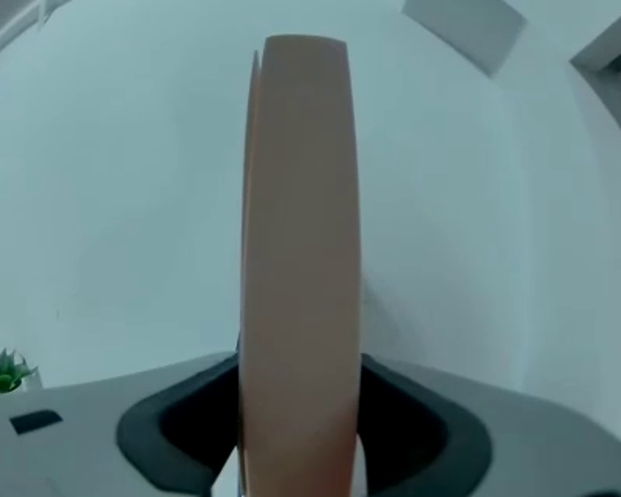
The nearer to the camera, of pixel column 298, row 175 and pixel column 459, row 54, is pixel column 298, row 175.
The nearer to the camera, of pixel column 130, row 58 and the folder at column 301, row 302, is the folder at column 301, row 302.
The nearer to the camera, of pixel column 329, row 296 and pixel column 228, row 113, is pixel column 329, row 296.
